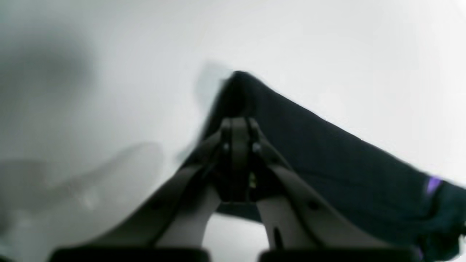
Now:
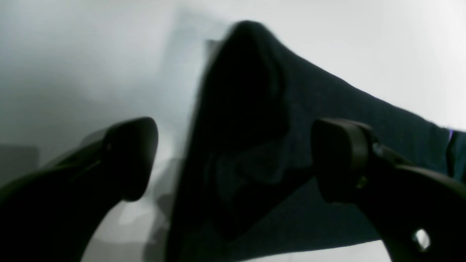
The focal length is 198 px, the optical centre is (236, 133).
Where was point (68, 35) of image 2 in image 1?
[160, 77]
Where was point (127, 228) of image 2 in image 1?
[163, 176]
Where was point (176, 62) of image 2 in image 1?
[205, 94]
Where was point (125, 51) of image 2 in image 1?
[182, 86]
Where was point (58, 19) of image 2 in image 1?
[158, 71]
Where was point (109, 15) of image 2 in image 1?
[179, 71]
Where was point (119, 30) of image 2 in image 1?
[182, 77]
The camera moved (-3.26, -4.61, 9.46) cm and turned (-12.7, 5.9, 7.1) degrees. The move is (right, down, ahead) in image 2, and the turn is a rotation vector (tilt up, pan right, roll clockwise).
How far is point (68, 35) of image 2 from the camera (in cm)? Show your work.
Same point in image 1: (160, 77)
Lens distortion: small
Without the rotation = (160, 77) rotated by (12.7, -5.9, -7.1) degrees = (117, 34)
Parallax in x = 117 − 68 = 49 px
Pixels from centre = 117 − 236 = -119 px
Depth = (focal length × move right − pixels from centre × move ahead) / parallax = (198 × (-3.26) − (-119) × 9.46) / 49 = (-645.48 − (-1125.74)) / 49 = 480.26 / 49 = 9.8 cm
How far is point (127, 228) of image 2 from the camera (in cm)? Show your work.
Same point in image 1: (163, 176)
Lens distortion: small
Without the rotation = (163, 176) rotated by (12.7, -5.9, -7.1) degrees = (145, 142)
Parallax in y = 142 − 228 = -86 px
Pixels from centre = 142 − 133 = 9 px
Depth = (focal length × move down − pixels from centre × move ahead) / parallax = (198 × (-4.61) − 9 × 9.46) / (-86) = (-912.78 − 85.14) / (-86) = -997.92 / (-86) = 11.6 cm
